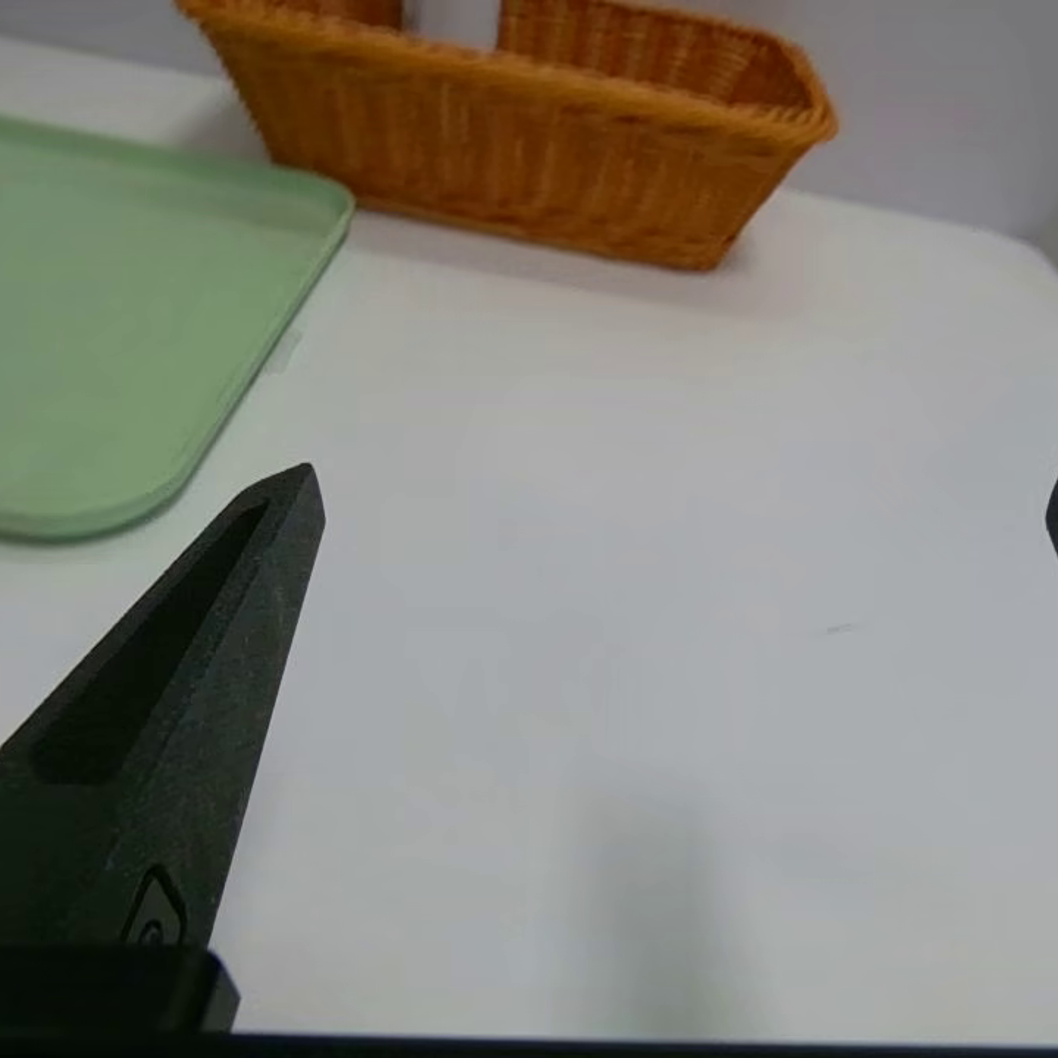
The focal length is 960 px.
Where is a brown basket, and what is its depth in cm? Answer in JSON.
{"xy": [609, 137], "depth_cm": 41.6}
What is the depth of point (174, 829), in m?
0.077
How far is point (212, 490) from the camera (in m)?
0.288
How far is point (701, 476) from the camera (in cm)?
34.1
